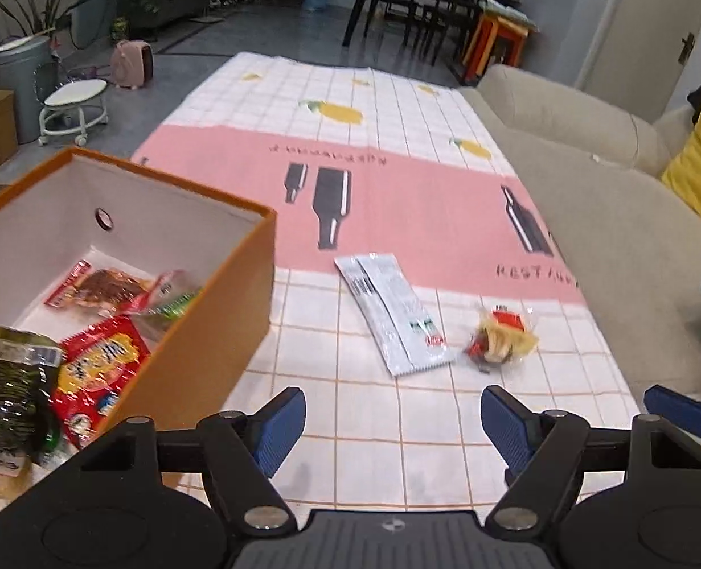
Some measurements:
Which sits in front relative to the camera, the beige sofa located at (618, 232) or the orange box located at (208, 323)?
orange box
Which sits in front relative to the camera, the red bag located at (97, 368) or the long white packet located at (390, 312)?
red bag
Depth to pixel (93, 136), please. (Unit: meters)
1.288
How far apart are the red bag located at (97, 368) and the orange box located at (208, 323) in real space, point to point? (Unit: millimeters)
92
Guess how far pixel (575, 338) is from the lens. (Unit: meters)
0.385
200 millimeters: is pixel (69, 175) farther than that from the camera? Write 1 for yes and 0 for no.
1
